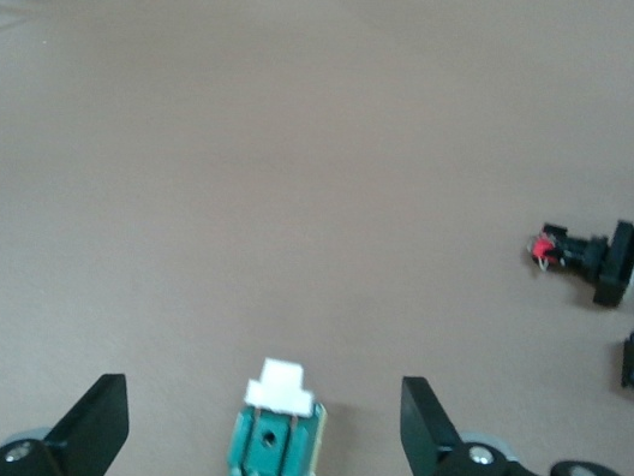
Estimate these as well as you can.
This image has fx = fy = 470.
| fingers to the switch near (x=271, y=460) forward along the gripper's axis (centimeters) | 8.0 |
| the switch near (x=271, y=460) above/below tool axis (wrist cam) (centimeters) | down by 7.2 |
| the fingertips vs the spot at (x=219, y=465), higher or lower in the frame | higher |
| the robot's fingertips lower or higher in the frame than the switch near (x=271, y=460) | higher |
